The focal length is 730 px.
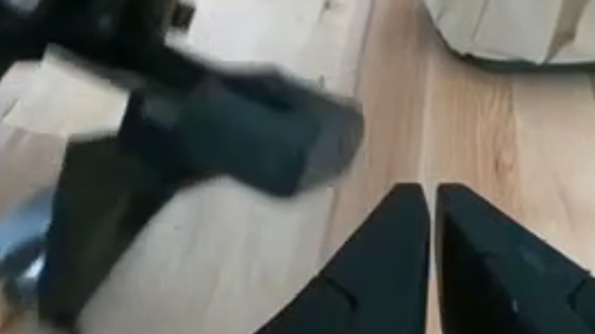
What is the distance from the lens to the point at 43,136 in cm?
31.6

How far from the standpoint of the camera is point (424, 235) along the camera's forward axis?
3.39 inches

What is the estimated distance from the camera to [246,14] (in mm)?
408

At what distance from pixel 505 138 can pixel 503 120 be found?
1.5 cm

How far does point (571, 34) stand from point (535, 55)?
0.069ft

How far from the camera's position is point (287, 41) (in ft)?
1.286

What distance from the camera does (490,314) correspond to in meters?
0.075

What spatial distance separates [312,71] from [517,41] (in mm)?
106

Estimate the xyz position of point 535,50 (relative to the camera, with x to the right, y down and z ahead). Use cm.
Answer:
(12.3, -6.0, 36.3)

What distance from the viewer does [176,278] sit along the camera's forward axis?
0.266 m

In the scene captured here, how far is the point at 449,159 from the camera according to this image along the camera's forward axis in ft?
1.085

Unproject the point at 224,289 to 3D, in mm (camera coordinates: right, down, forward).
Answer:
(-25, 42, 264)

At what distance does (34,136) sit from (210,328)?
0.401 feet

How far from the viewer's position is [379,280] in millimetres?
75

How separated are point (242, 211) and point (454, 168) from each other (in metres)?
0.099

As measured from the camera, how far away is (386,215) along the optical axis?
0.305ft

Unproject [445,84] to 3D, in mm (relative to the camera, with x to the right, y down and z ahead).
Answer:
(78, -44, 378)
